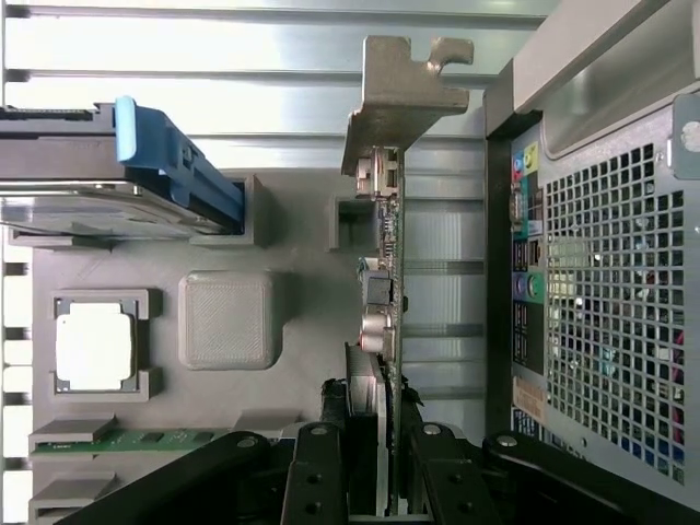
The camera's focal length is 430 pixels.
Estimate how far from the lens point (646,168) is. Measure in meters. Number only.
0.148
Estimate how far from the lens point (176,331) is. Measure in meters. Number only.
0.260
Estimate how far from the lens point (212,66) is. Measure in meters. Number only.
0.271
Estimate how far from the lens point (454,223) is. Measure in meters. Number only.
0.274
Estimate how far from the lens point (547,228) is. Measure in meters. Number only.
0.217
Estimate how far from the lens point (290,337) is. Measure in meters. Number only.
0.264
